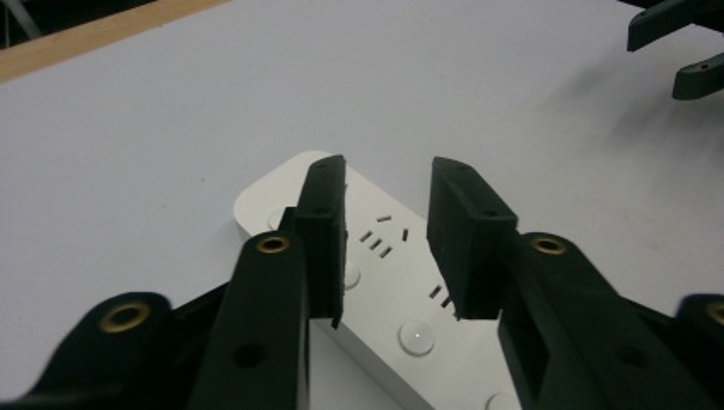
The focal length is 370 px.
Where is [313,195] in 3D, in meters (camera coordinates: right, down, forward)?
(-0.012, -0.002, 0.088)

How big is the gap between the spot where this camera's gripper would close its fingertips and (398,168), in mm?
148

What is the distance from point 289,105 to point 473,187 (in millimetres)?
230

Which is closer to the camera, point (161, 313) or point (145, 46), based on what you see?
point (161, 313)

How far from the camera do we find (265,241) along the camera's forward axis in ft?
0.251

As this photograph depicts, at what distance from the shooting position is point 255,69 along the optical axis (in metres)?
0.325

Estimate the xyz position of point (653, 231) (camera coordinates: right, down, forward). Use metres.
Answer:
(0.182, 0.016, 0.229)

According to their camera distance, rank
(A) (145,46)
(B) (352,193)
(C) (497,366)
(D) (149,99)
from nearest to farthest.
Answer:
(C) (497,366), (B) (352,193), (D) (149,99), (A) (145,46)

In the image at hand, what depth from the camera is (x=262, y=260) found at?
7.0 centimetres

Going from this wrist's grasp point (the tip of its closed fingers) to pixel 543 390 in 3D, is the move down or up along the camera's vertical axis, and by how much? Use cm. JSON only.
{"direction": "down", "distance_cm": 3.0}

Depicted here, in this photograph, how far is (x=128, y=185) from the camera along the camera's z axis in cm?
23.9

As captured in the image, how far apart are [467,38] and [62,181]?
361 millimetres

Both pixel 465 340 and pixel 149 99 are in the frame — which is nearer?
pixel 465 340

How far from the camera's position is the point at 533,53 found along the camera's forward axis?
0.356 m

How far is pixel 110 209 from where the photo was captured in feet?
0.743

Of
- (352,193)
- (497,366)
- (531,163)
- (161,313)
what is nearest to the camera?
(161,313)

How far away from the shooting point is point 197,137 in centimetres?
26.9

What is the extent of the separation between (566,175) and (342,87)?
185 millimetres

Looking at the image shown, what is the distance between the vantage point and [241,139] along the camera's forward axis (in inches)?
10.57

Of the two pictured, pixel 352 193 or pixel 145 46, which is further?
pixel 145 46

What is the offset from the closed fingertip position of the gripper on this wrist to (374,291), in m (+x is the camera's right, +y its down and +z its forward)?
(-0.004, 0.037, 0.055)

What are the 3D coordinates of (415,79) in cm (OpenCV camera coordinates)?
(4.7, -11.0, 32.3)

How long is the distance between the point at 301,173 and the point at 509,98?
201mm

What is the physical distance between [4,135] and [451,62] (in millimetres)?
357

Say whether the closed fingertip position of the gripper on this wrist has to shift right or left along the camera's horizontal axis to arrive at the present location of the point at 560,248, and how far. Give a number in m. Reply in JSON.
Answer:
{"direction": "right", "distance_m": 0.032}

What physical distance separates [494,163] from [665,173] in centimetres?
12.2

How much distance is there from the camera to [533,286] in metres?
0.069
